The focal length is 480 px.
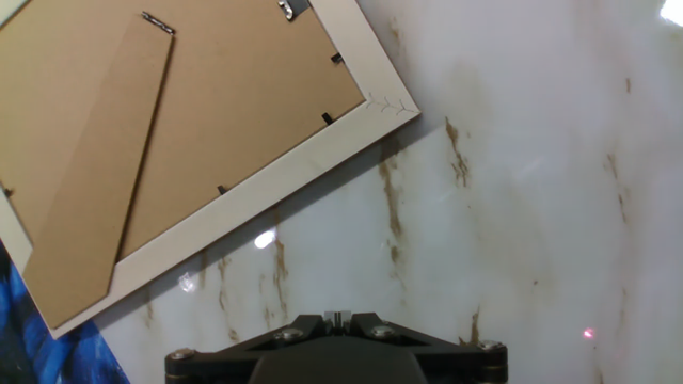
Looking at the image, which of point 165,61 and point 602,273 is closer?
point 602,273

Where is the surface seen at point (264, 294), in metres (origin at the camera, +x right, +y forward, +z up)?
(-0.060, 0.358, -0.080)

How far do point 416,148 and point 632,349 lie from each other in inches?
7.00

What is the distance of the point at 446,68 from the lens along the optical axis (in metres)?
0.31

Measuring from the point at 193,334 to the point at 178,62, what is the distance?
207 mm

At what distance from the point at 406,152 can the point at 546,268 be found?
11.4 centimetres

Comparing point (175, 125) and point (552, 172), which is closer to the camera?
point (552, 172)

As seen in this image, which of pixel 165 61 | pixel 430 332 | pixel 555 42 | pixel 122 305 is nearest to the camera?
pixel 555 42

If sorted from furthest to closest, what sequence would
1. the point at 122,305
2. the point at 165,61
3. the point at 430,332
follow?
the point at 122,305
the point at 165,61
the point at 430,332

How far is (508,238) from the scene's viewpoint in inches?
12.03

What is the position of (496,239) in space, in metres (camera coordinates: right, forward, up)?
(0.097, 0.308, -0.033)

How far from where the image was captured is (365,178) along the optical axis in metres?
0.33

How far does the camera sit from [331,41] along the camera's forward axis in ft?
1.03

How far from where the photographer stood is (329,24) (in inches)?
12.35

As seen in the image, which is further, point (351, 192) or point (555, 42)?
point (351, 192)

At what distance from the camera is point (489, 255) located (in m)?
0.31

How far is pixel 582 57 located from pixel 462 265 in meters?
0.14

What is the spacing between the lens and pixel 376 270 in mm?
332

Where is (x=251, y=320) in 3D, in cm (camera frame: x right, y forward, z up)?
(-7.0, 36.3, -10.0)

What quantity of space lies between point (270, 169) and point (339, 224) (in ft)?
0.20

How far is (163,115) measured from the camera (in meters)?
0.35

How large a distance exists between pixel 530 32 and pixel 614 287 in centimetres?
16.1

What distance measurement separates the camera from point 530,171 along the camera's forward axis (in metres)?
0.30
